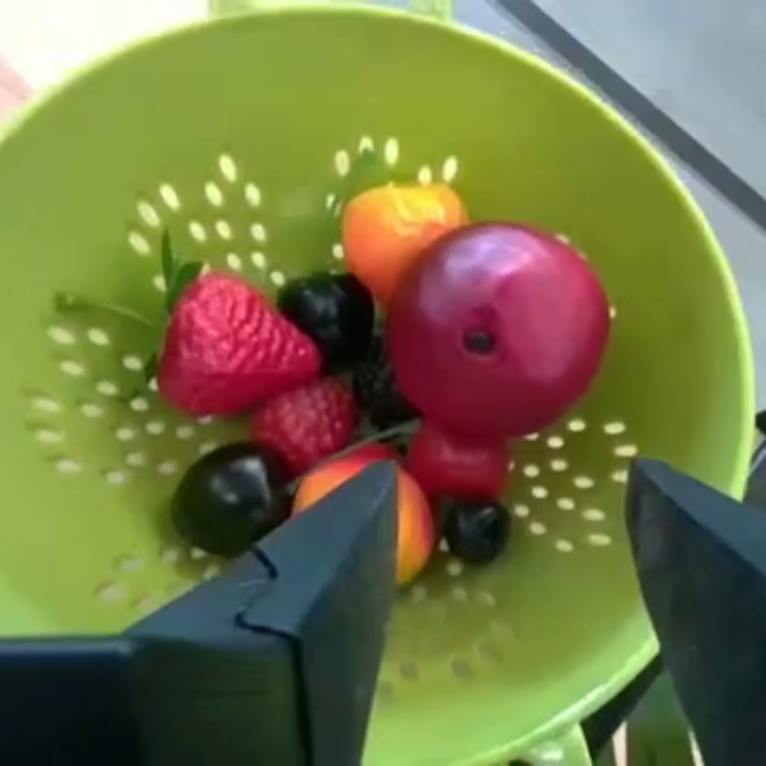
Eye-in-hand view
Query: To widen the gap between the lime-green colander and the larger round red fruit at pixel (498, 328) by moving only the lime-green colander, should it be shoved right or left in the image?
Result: Left
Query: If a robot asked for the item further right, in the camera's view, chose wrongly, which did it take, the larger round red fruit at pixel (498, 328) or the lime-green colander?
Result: The lime-green colander
